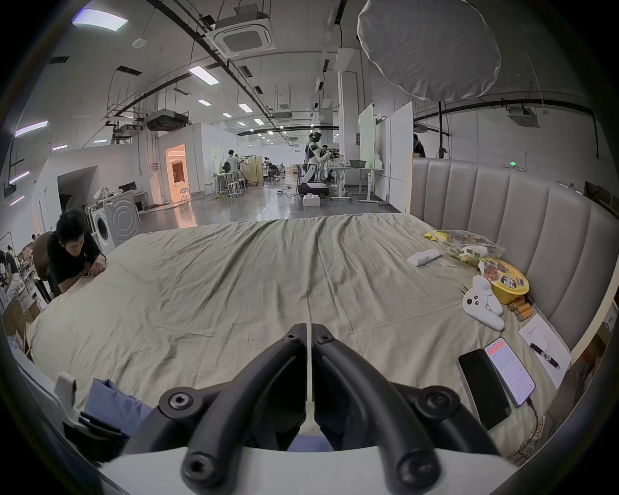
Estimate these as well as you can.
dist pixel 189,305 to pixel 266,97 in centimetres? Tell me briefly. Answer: approx 822.6 cm
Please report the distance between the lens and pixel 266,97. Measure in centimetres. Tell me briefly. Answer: 561.6 cm, roughly.
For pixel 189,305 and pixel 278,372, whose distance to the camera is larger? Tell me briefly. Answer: Pixel 189,305 is deeper.
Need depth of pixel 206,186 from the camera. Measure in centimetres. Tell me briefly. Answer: It's about 585.1 cm away.
